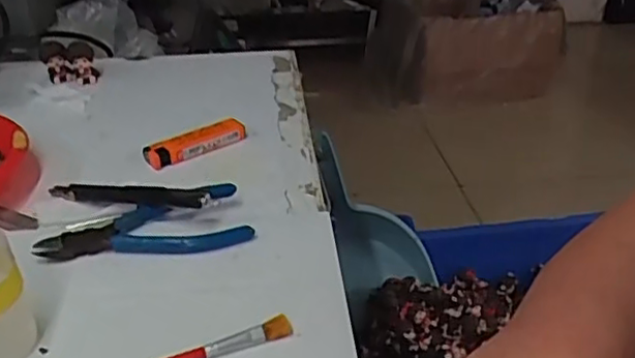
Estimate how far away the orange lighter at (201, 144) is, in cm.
52.3
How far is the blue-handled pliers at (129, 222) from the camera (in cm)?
41.7
